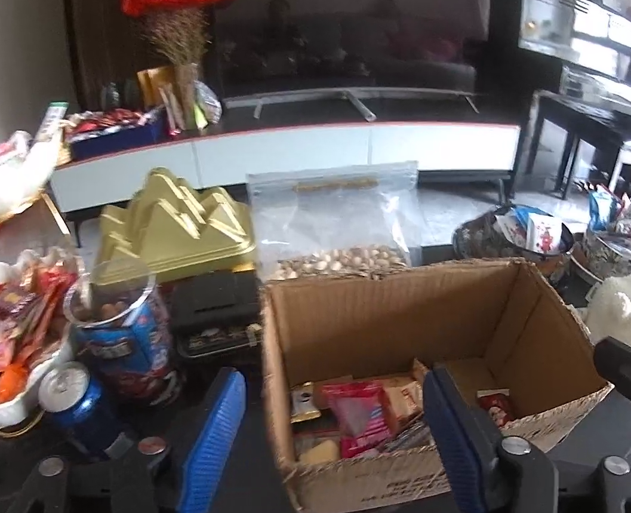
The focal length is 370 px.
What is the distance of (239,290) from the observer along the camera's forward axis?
38.1 cm

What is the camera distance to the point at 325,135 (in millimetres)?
1276

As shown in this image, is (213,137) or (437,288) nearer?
(437,288)

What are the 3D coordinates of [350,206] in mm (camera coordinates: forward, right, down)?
(436, 42, -60)

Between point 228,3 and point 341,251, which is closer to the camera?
point 341,251

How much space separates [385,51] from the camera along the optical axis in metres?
1.381

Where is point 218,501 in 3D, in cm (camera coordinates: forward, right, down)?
(27.2, -9.2, 22.1)

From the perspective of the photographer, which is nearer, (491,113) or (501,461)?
(501,461)

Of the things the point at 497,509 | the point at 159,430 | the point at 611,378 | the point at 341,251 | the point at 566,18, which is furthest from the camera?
the point at 566,18

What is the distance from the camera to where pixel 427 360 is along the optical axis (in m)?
0.365

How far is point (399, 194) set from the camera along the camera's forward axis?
43.9 centimetres

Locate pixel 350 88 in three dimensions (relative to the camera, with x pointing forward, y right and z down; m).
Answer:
(1.469, 0.142, -0.732)

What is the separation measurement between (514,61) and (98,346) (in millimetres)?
1746

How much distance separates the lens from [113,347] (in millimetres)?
288

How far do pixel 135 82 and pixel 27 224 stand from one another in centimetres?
121.0

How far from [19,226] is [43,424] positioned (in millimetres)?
276

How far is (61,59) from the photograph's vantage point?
2326 millimetres

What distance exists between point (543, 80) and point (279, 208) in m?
1.375

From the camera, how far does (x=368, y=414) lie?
29.7 cm

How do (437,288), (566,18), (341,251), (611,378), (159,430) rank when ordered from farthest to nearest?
(566,18) > (341,251) > (159,430) > (437,288) > (611,378)

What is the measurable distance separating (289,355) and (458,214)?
1296 millimetres

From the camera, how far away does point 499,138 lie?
134.0 centimetres

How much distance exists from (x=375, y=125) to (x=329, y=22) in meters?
0.503
